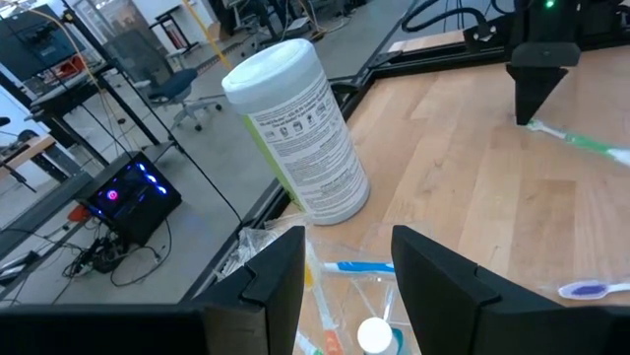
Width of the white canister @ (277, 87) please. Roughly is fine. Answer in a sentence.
It's about 10 cm across.
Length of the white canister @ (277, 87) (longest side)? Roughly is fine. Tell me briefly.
Approximately 22 cm.
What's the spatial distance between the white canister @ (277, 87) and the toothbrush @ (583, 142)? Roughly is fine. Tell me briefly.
Somewhere around 35 cm.
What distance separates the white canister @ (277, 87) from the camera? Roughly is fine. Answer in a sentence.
The camera is 30 cm from the white canister @ (277, 87).
